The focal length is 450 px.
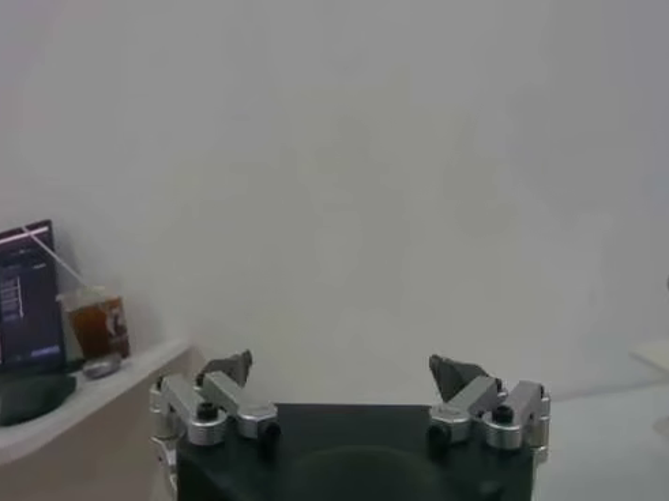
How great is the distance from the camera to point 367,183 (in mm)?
679

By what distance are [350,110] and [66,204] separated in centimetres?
53.0

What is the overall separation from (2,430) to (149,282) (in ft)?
1.07

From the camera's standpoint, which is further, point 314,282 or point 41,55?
point 41,55

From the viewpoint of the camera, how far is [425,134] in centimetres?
65.8

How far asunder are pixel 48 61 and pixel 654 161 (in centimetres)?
96.6

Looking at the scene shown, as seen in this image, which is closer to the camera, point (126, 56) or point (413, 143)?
point (413, 143)

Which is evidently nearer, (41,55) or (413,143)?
(413,143)

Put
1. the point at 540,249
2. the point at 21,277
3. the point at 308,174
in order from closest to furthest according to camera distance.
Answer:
1. the point at 540,249
2. the point at 308,174
3. the point at 21,277

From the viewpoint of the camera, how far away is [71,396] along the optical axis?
538mm

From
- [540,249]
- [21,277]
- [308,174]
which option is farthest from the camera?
[21,277]

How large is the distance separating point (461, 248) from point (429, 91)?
0.761ft

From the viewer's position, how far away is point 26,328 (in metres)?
0.75

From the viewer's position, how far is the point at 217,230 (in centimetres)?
73.1

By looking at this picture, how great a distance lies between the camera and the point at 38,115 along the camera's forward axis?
2.556 ft

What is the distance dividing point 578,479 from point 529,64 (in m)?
0.52

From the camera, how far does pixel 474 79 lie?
0.64m

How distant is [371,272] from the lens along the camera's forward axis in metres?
0.69

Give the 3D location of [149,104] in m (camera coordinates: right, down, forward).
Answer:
(-0.309, -0.244, 0.738)

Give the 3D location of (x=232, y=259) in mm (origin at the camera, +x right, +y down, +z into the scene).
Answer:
(-167, 14, 729)

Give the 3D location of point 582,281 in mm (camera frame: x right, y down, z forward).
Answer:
(348, 43, 632)

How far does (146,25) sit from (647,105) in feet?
2.50

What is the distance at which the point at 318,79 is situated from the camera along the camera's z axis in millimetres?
683
